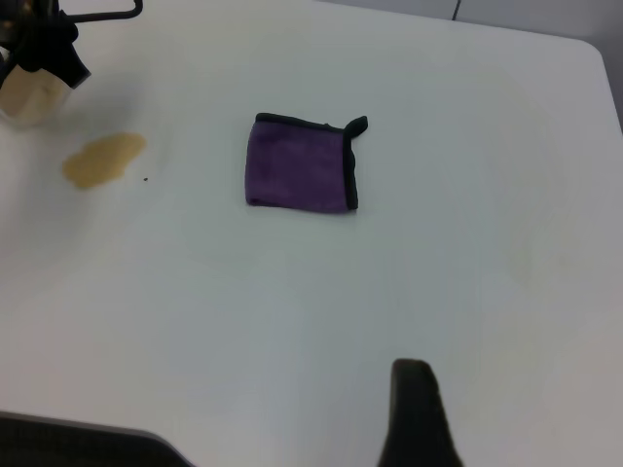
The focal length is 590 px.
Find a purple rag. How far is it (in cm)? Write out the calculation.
Position in the image: (298, 164)
Edges: (246, 156), (355, 165)
Size in pixels = sqrt((355 - 246)**2 + (165 - 156)**2) = 109 px
Real size ~ 11.2 cm
Depth = focal length * real size / size in pixels = 590 * 11.2 / 109 = 60.6 cm
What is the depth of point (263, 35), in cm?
73.2
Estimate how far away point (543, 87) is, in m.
0.722
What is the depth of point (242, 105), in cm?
66.4
